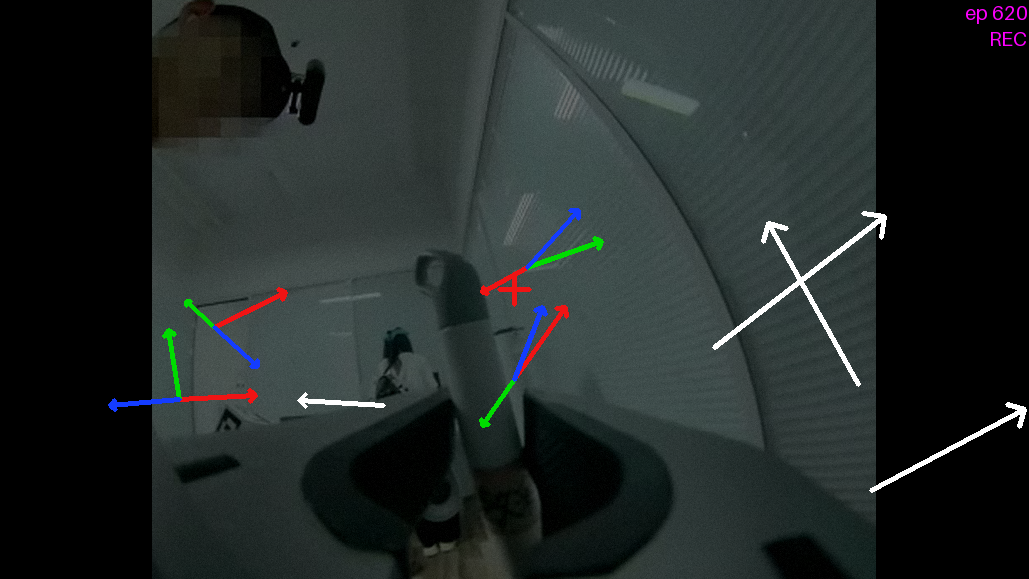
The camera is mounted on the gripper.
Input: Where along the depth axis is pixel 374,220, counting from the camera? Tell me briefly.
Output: Roughly 8.3 ft from the viewpoint.
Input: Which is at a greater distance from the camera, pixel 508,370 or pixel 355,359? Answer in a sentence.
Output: Pixel 355,359 lies farther out.
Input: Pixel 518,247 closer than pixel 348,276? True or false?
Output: true
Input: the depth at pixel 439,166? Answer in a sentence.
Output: I'd say 8.9 ft.
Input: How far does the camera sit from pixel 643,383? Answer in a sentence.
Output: Its depth is about 1.9 ft.
